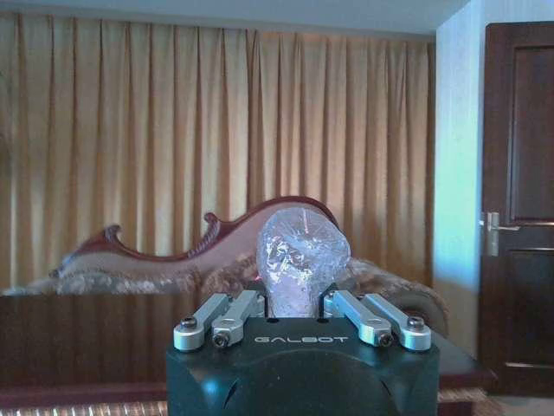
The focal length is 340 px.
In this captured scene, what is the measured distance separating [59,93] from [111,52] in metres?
0.473

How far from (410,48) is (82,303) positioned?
9.680ft

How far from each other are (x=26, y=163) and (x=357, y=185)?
2458 mm

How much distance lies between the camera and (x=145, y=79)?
8.126 ft

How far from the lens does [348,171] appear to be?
270.2cm

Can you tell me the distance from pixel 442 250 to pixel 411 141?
3.186 ft

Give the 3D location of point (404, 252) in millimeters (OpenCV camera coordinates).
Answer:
(1080, 349, 2773)

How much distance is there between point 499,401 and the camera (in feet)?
5.739

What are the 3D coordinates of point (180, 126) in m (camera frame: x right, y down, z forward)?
(-0.688, -0.618, 2.513)

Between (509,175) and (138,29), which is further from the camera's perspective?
(138,29)

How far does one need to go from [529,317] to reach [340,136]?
5.507 feet

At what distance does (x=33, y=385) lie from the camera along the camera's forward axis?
0.436 meters

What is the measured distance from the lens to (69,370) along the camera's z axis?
1.548ft

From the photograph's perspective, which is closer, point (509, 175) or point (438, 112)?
point (509, 175)

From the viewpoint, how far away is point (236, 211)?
253.2 centimetres

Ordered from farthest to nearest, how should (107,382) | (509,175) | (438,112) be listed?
(438,112)
(509,175)
(107,382)

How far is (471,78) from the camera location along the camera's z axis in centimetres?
196.5

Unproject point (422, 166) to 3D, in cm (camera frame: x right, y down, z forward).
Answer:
(121.9, -35.3, 274.9)

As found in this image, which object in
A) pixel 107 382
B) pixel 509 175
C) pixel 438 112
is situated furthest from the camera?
pixel 438 112

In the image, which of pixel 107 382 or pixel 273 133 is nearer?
pixel 107 382

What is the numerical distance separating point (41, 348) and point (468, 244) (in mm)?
2082

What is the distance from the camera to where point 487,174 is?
1.820m

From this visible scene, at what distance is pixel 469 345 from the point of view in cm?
193.0
